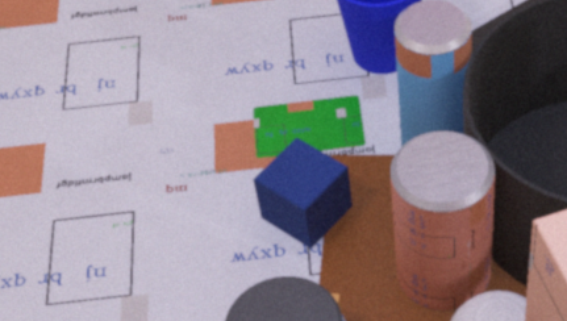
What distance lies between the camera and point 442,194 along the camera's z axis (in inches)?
28.74

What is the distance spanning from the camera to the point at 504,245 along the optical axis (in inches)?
31.84

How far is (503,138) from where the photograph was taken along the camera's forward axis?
2.972 feet

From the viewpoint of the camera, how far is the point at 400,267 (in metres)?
0.808

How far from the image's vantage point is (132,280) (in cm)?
86.6

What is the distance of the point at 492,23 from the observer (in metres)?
0.982

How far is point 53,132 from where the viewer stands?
3.179ft
